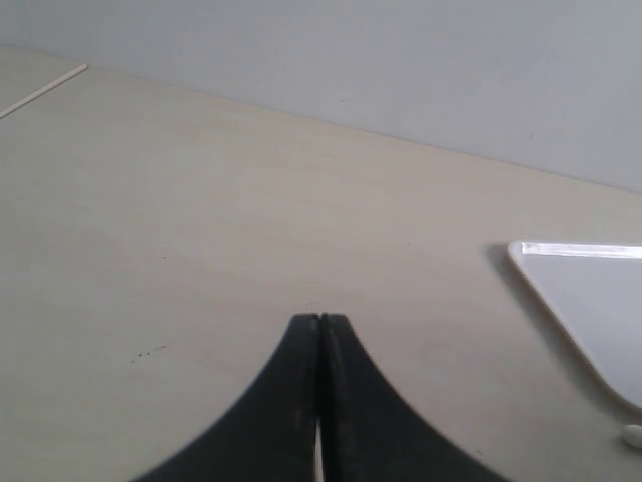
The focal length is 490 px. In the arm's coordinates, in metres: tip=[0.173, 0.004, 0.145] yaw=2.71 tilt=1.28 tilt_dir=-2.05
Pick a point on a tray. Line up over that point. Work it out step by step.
Tray: at (592, 291)
Spot straight below the gripper: below the image
Gap right in the image ≈ 0.286 m
Gap up in the image ≈ 0.246 m
Image right, in the arm's axes = (cos(yaw), sin(yaw)) = (cos(2.71), sin(2.71)) = (-0.908, 0.418)
Image up, in the arm's axes = (-sin(yaw), cos(yaw)) = (-0.418, -0.908)
Move = gap right × image right + gap up × image up = 0.286 × (-0.908, 0.418) + 0.246 × (-0.418, -0.908) = (-0.363, -0.104) m
Target = tip + move = (0.173, 0.004) + (-0.363, -0.104) = (-0.190, -0.100) m
Length of the move = √((-0.363)² + (-0.104)²) = 0.378 m
Already lined up (within 0.02 m)? 0.378 ≥ 0.02, so no
